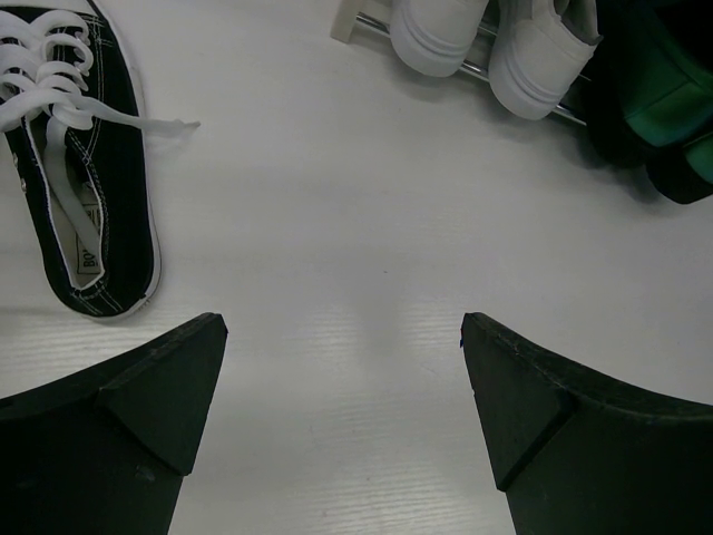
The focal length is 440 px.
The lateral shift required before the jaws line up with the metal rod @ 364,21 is 1.2 centimeters right.
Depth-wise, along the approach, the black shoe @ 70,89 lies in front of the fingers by 14.7 centimeters.
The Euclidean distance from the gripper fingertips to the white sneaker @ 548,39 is 32.0 centimeters.
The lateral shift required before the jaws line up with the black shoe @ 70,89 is 15.2 centimeters left.
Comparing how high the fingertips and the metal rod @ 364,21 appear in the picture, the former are lower.
